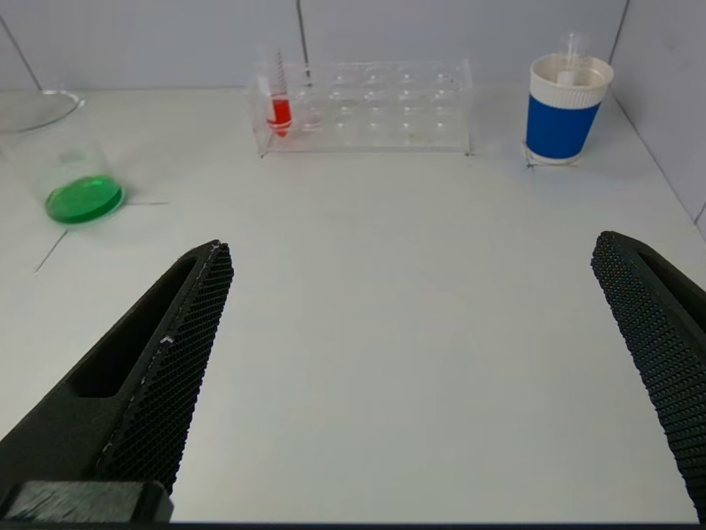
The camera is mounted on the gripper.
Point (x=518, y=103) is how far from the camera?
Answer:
0.592 meters
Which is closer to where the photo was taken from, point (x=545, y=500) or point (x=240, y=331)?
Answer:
Point (x=545, y=500)
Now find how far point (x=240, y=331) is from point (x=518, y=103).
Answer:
0.446 meters
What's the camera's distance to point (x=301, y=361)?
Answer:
0.349 meters
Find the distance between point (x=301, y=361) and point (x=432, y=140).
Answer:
0.303 meters
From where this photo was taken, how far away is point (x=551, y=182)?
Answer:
0.476 meters
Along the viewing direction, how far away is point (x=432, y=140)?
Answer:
0.530 meters
